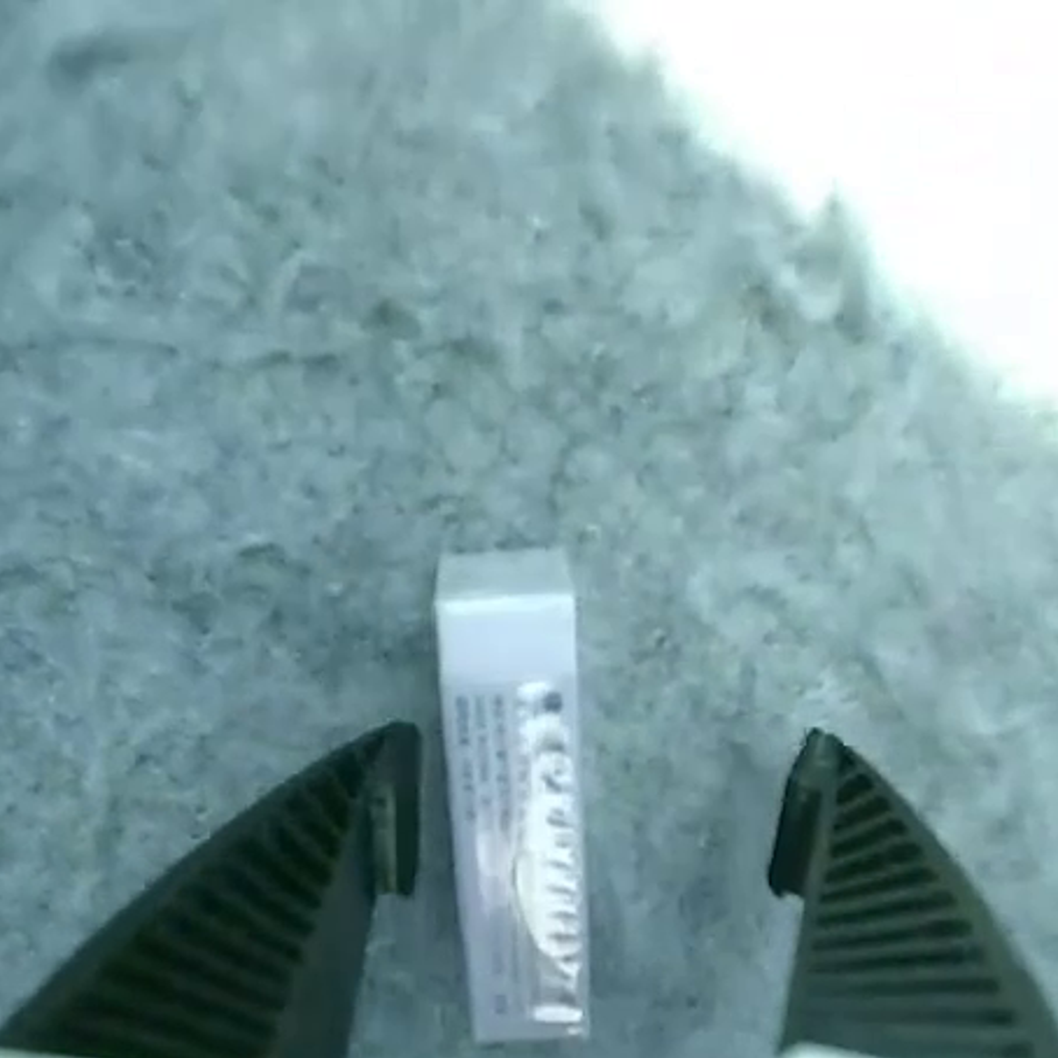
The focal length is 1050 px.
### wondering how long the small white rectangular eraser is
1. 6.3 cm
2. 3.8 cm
1. 6.3 cm

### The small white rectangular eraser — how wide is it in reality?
1.5 cm

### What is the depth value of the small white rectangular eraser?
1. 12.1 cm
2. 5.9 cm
1. 12.1 cm

